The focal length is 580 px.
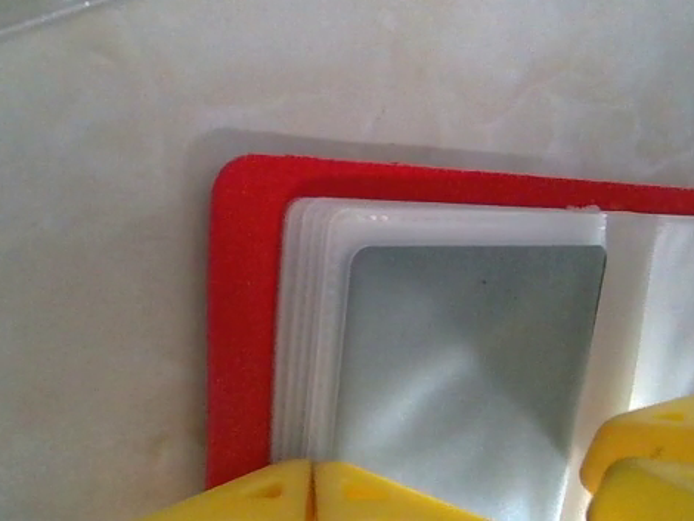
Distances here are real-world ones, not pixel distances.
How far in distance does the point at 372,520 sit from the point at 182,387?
3.5cm

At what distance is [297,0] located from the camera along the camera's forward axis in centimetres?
8.5

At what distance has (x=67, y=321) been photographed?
76mm

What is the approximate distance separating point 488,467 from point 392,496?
50 mm

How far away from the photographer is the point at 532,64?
112 millimetres

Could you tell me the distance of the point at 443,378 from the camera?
0.351 feet

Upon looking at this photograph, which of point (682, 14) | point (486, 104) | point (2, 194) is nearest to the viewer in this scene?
point (2, 194)

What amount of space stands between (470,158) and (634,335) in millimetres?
58

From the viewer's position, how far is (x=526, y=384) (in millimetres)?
121

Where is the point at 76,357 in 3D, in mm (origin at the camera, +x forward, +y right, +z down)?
(78, -38, 14)

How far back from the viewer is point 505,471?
0.405 ft

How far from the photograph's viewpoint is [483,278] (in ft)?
0.351

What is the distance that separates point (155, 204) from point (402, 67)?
46 mm

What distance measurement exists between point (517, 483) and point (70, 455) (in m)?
0.092

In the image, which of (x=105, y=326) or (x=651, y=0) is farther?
(x=651, y=0)

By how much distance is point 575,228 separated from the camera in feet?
0.380

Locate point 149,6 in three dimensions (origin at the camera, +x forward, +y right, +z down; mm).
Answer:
(75, -26, -33)

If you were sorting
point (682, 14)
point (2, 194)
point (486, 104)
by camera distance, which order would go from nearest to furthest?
point (2, 194), point (486, 104), point (682, 14)

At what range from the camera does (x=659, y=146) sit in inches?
5.39

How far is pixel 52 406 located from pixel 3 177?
32 millimetres

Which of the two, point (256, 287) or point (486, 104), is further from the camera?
point (486, 104)

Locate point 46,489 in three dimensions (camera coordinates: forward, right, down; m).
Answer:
(0.079, -0.043, 0.033)
